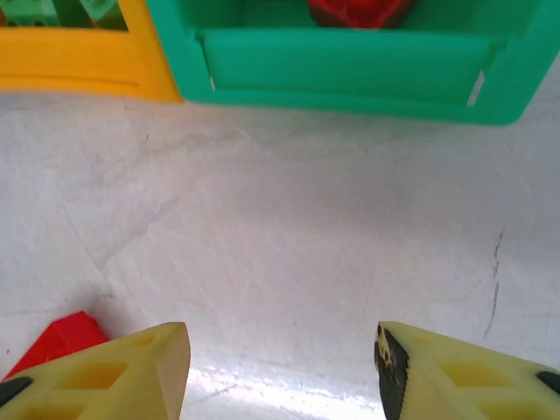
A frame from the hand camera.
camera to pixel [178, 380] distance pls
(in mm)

84

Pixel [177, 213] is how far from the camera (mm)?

175

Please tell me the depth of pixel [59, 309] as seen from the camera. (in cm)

19.7

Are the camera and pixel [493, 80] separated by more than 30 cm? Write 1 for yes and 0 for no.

0

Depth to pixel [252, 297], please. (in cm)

16.5

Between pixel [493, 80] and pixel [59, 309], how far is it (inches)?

9.2

